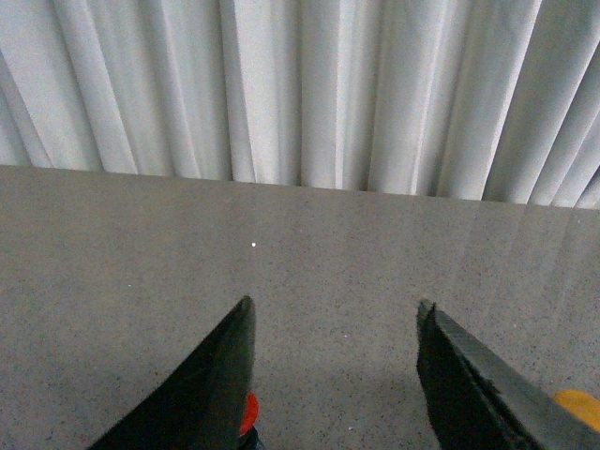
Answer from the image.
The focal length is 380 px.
Q: Based on this photo, what's the distance between the spot at pixel 330,410 and the spot at pixel 67,107? Use inches. Answer in a sentence.
A: The spot at pixel 67,107 lies at a distance from the spot at pixel 330,410 of about 27.1 inches.
Q: What's the distance to the spot at pixel 67,107 from the camera position? Use inches. Answer in a sentence.
A: The range from the camera to the spot at pixel 67,107 is 26.7 inches.
Q: Measure the straight-line distance from the spot at pixel 472,187 to the spot at pixel 520,202. Use inches. Answer in a sentence.
A: The 3D distance between the spot at pixel 472,187 and the spot at pixel 520,202 comes to 3.9 inches.
Q: The spot at pixel 472,187 is how far from the camera? Use inches. Answer in a sentence.
A: The spot at pixel 472,187 lies at roughly 26.5 inches from the camera.
